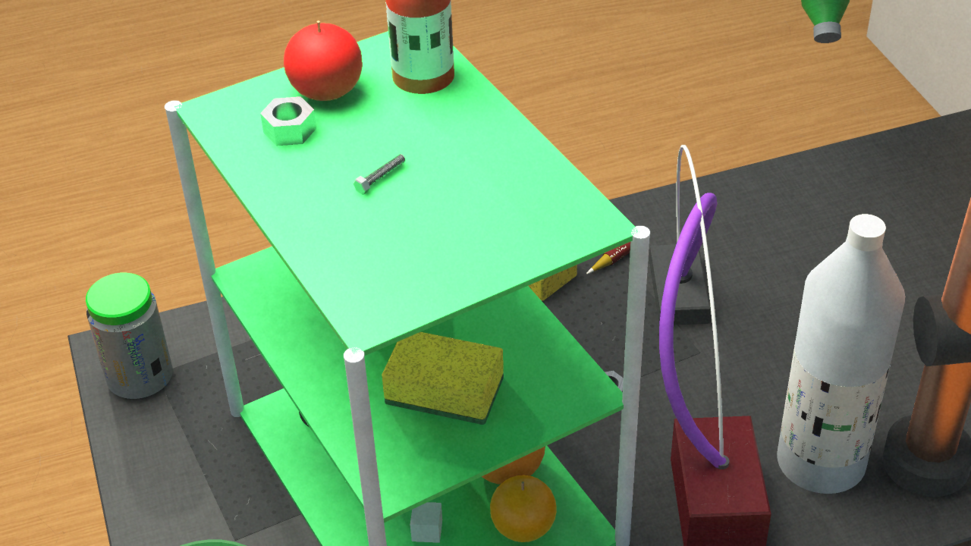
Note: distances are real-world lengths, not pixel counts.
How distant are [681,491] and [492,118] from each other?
41.3cm

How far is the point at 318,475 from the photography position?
1.498 m

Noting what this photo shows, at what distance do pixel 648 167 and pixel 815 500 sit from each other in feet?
5.320

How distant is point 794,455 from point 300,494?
483 millimetres

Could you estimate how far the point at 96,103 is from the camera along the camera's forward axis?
323.4 centimetres

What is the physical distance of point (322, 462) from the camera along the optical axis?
1.510 m

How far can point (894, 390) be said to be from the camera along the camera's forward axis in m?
1.568

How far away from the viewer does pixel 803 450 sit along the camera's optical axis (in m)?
1.445

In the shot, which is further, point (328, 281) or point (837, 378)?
point (837, 378)

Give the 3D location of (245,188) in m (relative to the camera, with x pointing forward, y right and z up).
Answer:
(1.214, -0.193, 0.068)

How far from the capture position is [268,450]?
1.524m

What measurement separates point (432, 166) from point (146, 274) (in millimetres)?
1720

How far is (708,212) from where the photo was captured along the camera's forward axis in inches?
59.30

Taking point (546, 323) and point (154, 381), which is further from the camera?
point (154, 381)

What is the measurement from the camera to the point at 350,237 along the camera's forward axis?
1.168 metres

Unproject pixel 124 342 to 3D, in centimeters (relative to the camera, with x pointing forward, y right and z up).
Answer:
(152.2, -36.3, -7.0)

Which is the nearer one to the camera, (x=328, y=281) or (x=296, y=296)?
(x=328, y=281)
